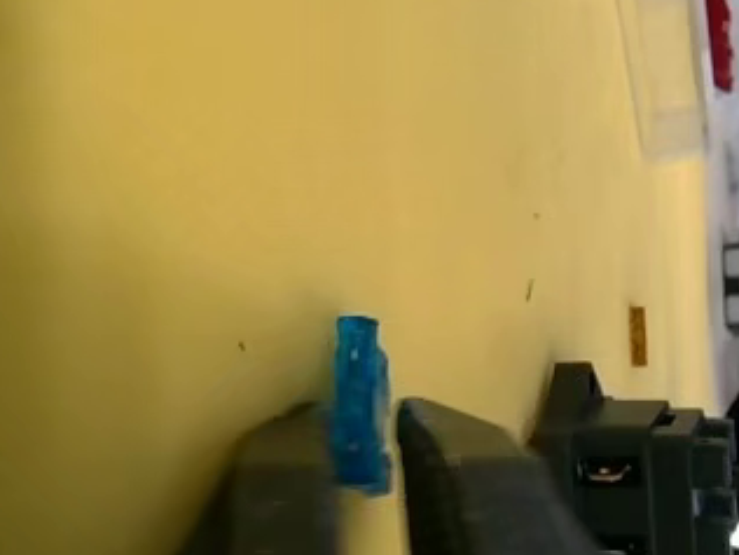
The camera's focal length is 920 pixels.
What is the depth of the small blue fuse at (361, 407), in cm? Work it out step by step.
True span: about 2.0 cm
Edges: (361, 317), (361, 490)
Span in the image = 490 - 317 = 173 px
Distance from the camera = focal length * true span / span in the image = 920 * 2.0 / 173 = 10.6 cm
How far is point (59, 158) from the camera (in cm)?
7.2
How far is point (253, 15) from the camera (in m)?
0.097
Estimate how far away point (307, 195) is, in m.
0.107
